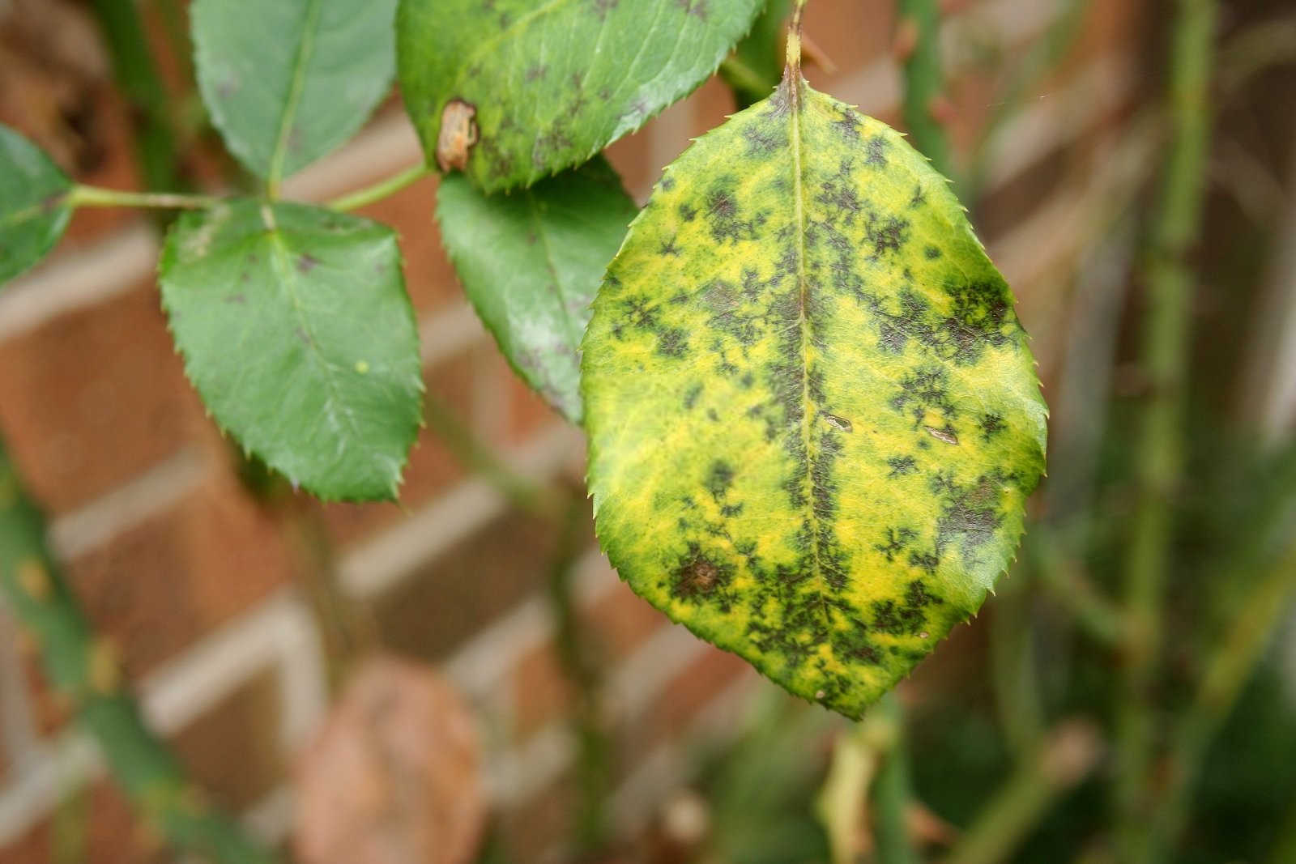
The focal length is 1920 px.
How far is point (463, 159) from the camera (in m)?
0.184
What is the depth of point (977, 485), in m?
0.174
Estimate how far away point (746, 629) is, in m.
0.174
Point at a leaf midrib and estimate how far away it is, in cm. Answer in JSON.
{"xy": [805, 328], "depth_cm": 17.3}
